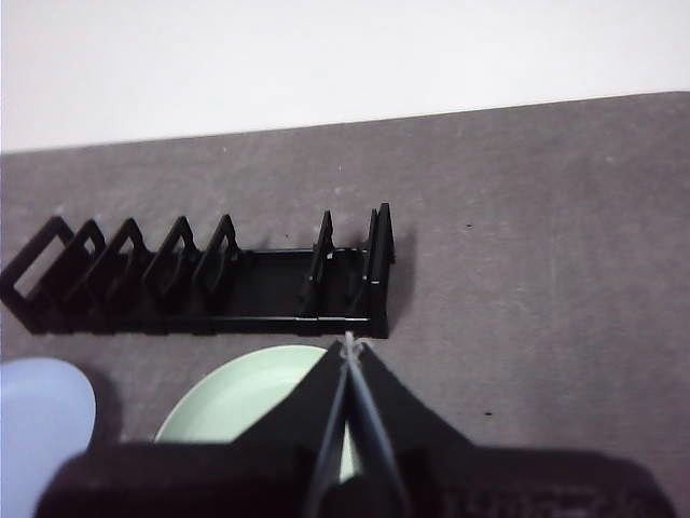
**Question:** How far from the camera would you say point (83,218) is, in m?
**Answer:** 0.700 m

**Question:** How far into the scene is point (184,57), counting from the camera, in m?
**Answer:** 0.766 m

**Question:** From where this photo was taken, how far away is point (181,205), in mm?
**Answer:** 693 mm

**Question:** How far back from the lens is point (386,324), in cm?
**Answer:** 47.3 cm

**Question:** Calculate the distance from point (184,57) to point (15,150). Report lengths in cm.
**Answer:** 40.4 cm

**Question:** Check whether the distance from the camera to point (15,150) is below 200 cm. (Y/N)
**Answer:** Y

